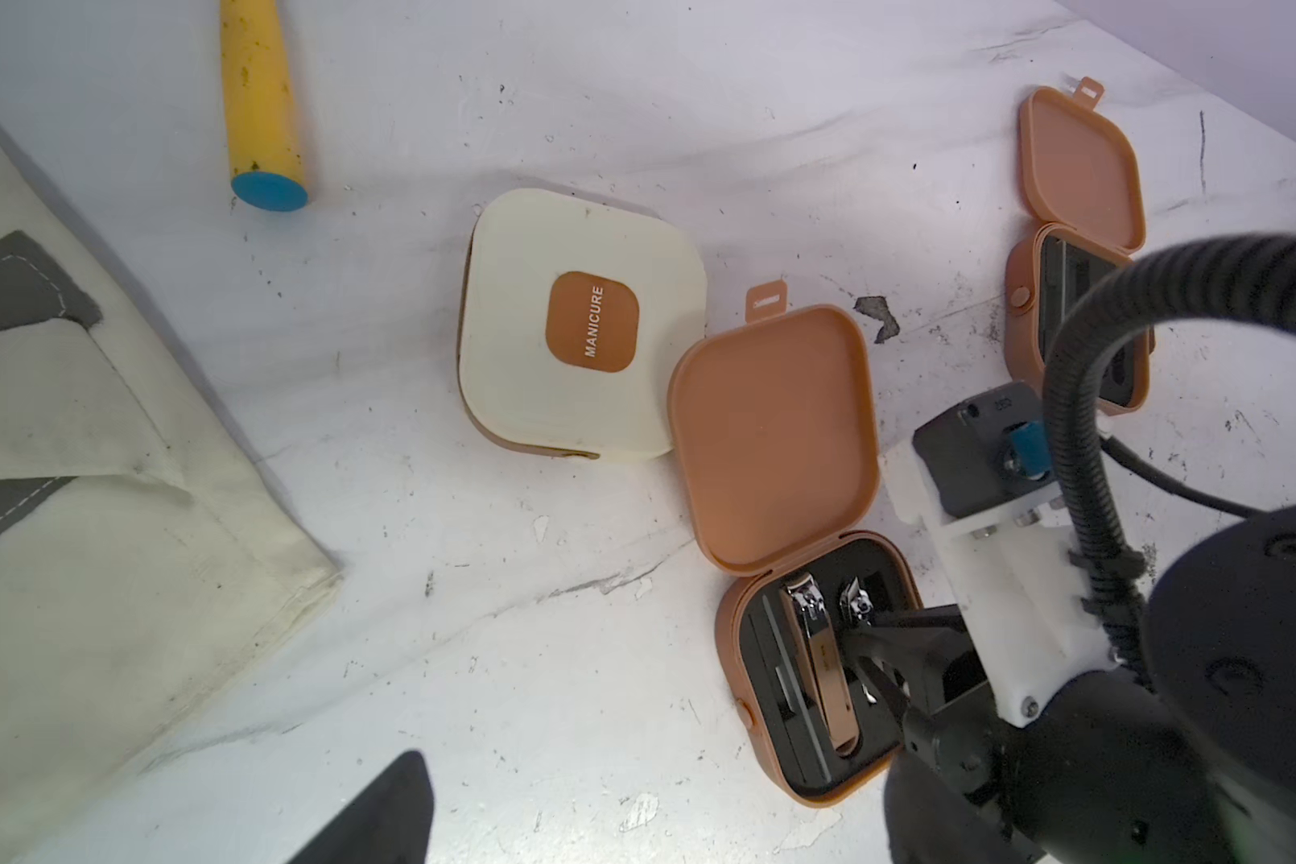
**Question:** How far away does the cream rounded-square plastic case at <584, 287> sit from the point where this was shot? [m] Return JSON.
**Answer:** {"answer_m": 0.241}

**Question:** I'm wondering whether the cream rounded-square plastic case at <584, 287> is less wide than 0.06 m. Return JSON.
**Answer:** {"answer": false}

